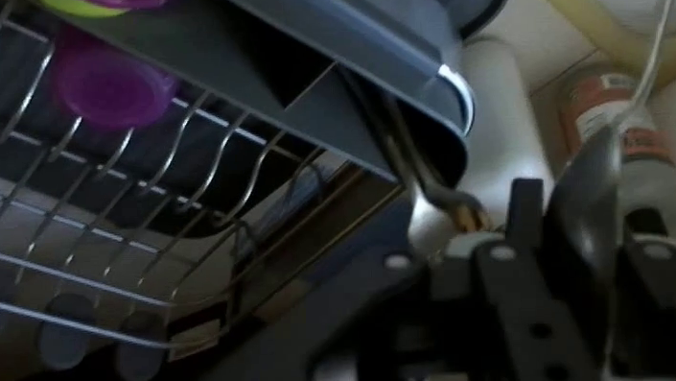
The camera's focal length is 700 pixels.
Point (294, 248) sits five hundred forty-two millimetres from the camera.
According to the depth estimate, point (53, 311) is five hundred eighty-two millimetres from the camera.
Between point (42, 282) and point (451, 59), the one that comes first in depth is point (451, 59).
